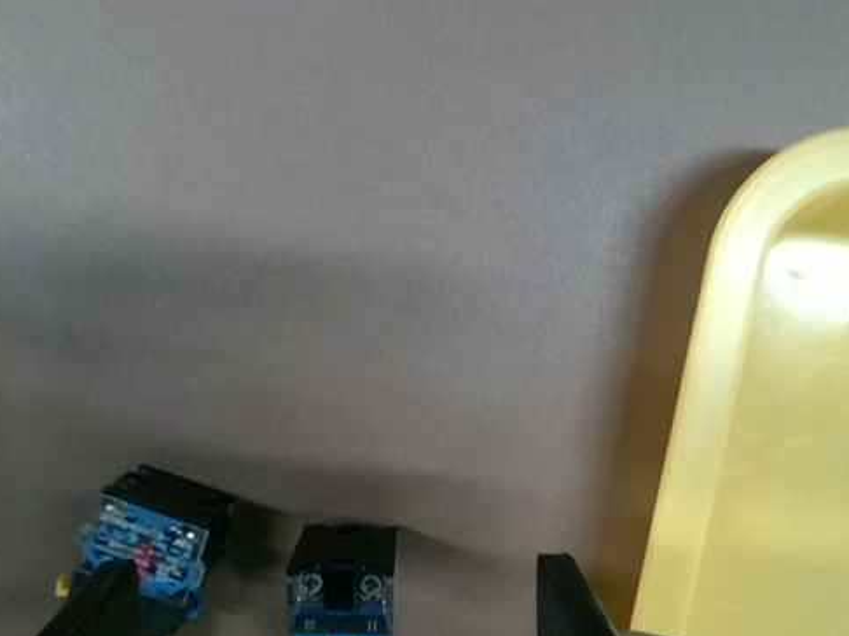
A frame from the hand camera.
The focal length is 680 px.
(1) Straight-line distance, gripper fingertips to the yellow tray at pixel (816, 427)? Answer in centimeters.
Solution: 14.8
